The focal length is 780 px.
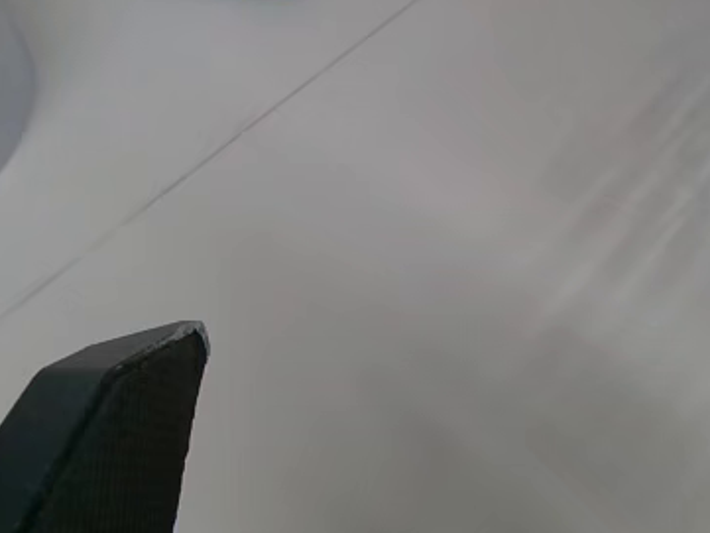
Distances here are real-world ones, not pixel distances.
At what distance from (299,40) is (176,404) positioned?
0.27 m

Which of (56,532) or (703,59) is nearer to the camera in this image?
(56,532)

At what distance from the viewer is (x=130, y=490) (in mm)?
75

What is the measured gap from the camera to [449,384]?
235 mm

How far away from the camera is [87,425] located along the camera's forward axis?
2.68 inches

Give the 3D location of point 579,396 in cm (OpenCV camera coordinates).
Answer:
(6.8, 3.9, 23.0)

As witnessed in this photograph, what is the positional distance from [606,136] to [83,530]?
265 millimetres

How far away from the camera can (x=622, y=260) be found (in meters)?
0.26

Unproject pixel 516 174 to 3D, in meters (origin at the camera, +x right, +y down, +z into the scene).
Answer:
(0.060, -0.034, 0.284)

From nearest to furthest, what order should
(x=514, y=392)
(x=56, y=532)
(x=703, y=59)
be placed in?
(x=56, y=532)
(x=514, y=392)
(x=703, y=59)

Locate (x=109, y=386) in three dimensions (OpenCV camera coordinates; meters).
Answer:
(-0.023, 0.011, 0.074)

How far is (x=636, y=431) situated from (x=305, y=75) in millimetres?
193

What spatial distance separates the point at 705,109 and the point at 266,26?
18.6 cm

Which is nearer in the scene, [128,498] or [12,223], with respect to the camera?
[128,498]

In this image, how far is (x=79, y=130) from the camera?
317 mm

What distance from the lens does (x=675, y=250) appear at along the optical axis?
259 millimetres

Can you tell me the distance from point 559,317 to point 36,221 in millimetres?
190

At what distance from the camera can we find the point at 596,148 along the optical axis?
28.9 cm

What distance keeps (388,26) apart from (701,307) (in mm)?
178

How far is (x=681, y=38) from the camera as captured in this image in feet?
1.04

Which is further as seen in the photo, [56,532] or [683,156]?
[683,156]

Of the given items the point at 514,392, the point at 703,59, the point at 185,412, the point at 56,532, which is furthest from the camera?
the point at 703,59

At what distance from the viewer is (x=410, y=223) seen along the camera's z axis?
0.27 metres
